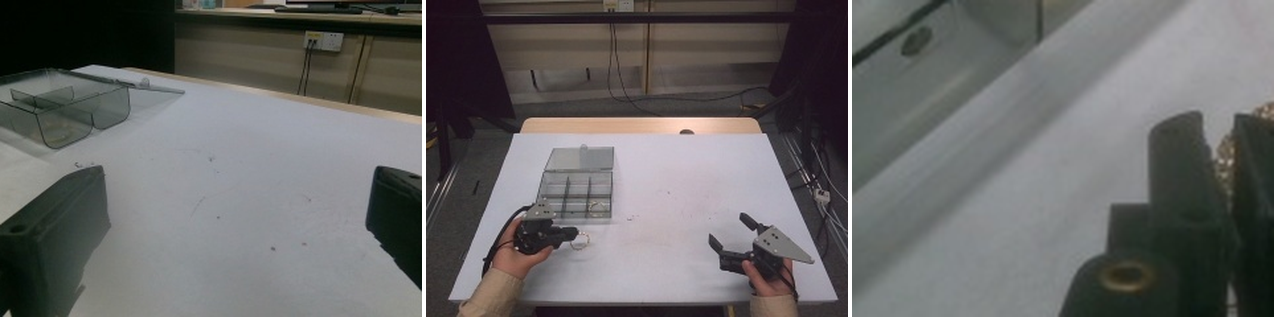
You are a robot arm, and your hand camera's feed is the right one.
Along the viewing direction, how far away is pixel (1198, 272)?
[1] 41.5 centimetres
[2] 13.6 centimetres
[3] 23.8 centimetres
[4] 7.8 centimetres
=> [4] 7.8 centimetres
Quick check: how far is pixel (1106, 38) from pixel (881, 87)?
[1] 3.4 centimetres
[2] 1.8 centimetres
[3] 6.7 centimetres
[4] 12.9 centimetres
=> [3] 6.7 centimetres
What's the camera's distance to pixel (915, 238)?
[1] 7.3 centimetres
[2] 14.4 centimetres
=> [2] 14.4 centimetres
